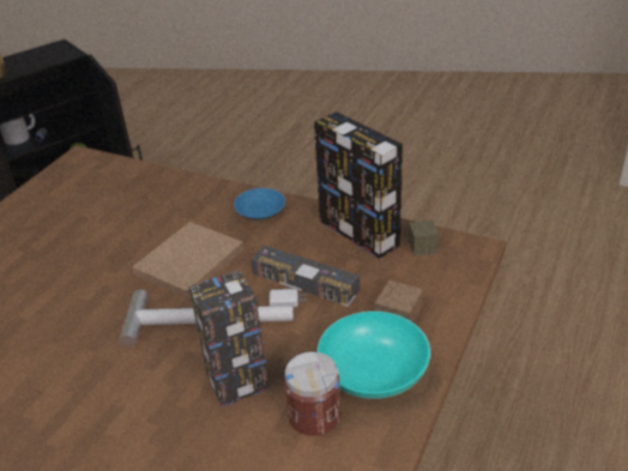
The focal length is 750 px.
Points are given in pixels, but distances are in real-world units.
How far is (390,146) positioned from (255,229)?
1.125ft

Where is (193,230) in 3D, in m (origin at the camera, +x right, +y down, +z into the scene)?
(-0.227, -0.009, 1.427)

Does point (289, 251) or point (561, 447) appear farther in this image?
point (561, 447)

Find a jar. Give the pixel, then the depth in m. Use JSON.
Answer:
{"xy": [313, 393], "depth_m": 0.998}

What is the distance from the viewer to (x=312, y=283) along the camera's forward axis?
127.7 centimetres

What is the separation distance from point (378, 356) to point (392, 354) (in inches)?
0.91

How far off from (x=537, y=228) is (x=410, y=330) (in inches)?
70.92

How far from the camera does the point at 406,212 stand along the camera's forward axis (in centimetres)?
293.7

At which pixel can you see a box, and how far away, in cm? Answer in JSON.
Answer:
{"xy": [400, 300], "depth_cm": 121.3}

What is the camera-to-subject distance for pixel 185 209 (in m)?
1.521

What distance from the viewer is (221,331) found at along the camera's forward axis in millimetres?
1022

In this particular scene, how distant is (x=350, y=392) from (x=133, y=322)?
38.9 centimetres

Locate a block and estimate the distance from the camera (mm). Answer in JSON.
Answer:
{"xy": [423, 237], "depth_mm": 1340}

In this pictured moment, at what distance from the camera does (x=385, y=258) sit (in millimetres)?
1364

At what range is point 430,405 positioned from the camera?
108.6cm

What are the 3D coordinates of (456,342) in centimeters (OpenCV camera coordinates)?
(22.8, 17.1, 118.5)

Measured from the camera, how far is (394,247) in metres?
1.378

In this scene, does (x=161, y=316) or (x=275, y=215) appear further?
(x=275, y=215)

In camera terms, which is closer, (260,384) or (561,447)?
(260,384)

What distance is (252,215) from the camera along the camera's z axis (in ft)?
4.875
